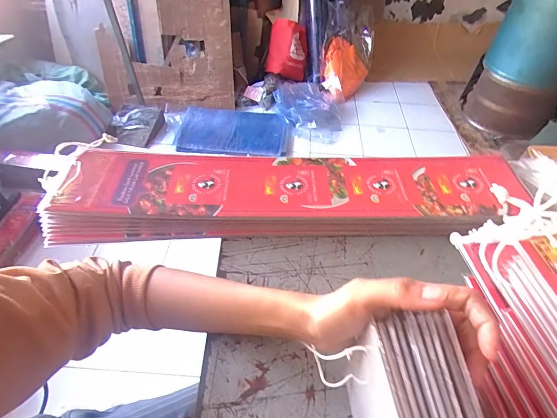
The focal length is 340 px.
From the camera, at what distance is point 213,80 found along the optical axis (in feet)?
6.673

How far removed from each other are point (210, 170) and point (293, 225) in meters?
0.128

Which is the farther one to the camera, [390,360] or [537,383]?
[537,383]

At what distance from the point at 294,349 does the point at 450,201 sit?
9.87 inches

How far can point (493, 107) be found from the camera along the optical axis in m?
1.944

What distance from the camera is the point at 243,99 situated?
83.51 inches

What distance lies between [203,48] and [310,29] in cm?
65.5

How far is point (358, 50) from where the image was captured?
7.241 feet

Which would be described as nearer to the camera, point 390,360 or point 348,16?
point 390,360

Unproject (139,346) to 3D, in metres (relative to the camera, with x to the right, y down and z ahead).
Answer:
(-0.456, 0.450, 1.110)

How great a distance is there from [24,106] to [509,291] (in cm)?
192.9

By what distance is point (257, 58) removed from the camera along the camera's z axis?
7.160 ft

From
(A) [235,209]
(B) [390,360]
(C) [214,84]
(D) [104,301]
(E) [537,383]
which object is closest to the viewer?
(B) [390,360]

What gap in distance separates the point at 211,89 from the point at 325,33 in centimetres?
78.9

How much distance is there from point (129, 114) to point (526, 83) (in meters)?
2.176

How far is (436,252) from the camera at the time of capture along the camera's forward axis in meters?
0.390

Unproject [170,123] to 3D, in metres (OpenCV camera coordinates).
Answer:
(-0.639, -0.507, 2.000)

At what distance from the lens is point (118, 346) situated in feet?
3.597

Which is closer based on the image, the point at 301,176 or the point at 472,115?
the point at 301,176

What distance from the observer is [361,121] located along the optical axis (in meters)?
2.197

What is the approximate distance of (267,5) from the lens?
204.2 cm

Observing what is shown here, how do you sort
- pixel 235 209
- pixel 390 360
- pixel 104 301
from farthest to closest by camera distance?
pixel 235 209
pixel 104 301
pixel 390 360

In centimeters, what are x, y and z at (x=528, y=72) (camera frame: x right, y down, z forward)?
(132.1, -72.4, 179.3)
